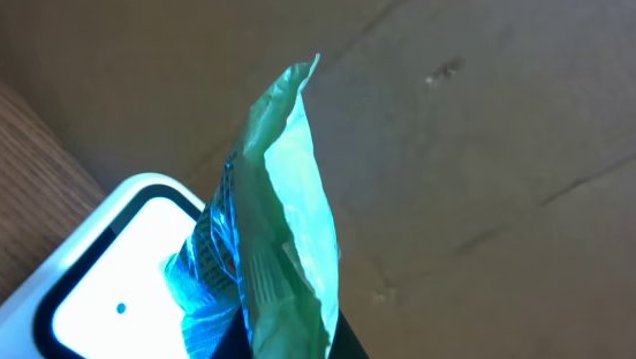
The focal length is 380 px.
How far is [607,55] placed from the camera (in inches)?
7.84

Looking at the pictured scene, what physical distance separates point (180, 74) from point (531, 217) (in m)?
0.24

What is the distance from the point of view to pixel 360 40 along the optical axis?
8.54 inches

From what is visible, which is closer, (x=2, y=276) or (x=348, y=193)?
(x=2, y=276)

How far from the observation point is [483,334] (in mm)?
258

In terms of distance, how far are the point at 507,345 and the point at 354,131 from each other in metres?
0.18

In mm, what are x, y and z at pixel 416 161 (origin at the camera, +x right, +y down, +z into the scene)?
(60, -11, 232)

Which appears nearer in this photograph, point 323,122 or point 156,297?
point 156,297

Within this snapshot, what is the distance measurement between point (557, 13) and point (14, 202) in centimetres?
31.0

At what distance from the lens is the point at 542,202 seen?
8.91 inches

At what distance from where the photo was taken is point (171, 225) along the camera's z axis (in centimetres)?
16.6

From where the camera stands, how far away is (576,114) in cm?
21.0

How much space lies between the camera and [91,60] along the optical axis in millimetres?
249

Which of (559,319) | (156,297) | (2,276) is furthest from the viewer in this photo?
(559,319)

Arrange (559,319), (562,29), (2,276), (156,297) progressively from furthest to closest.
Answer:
(559,319) > (562,29) > (2,276) > (156,297)

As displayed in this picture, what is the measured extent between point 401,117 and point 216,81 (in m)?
0.12

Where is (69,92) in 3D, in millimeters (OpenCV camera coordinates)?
(-180, -62, 258)

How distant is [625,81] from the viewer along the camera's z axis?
0.20 metres

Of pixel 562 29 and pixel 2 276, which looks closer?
pixel 2 276

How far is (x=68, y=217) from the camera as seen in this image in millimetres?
223

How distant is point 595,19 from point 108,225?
0.822 ft

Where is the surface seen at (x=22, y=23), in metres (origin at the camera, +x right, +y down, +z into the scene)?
(-0.209, -0.110, 0.250)

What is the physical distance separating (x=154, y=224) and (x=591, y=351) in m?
0.28
